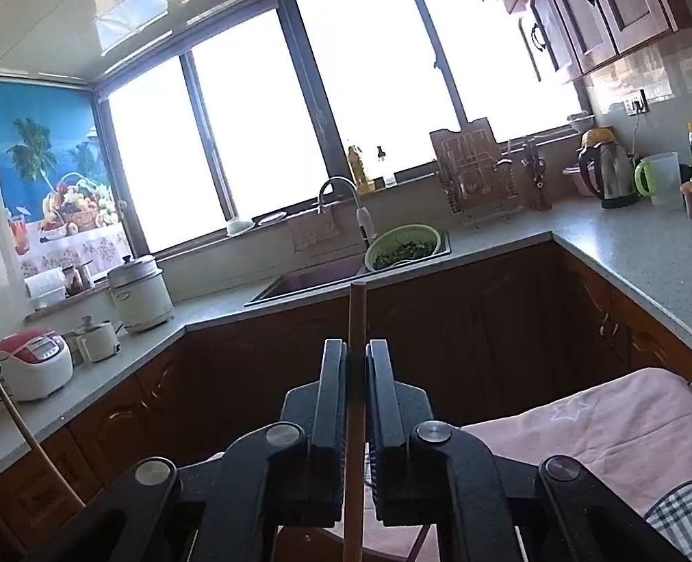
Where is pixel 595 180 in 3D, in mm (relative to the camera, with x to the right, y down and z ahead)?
(773, -296, 1115)

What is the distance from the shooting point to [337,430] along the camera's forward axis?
0.081m

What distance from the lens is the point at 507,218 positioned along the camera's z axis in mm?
1445

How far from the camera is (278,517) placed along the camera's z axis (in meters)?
0.066

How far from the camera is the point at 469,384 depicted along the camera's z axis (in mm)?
1278

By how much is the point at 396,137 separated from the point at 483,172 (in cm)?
46.2

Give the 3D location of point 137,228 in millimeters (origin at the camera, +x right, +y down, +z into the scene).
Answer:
(-1111, -261, 2036)

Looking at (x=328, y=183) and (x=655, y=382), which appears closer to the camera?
(x=655, y=382)

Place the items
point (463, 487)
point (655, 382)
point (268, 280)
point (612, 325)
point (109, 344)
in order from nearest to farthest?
point (463, 487) < point (655, 382) < point (612, 325) < point (109, 344) < point (268, 280)

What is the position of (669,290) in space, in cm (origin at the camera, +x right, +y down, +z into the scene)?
(51.6, 2.9, 53.0)

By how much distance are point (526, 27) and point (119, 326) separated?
207.9 centimetres

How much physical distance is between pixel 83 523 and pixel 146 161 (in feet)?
7.443

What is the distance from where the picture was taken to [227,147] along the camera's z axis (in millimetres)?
1891

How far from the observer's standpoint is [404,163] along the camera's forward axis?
175.2cm

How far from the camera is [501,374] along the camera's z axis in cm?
124.7

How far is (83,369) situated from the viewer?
1178 millimetres

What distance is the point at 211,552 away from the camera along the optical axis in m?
0.048

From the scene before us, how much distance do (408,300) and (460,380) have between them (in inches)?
12.38

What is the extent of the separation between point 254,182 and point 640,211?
62.86 inches

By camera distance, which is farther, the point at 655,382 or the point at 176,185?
the point at 176,185

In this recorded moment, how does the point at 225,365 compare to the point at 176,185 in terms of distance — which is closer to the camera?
the point at 225,365

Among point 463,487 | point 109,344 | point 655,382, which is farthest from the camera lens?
point 109,344

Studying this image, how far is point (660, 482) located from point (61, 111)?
2466 millimetres
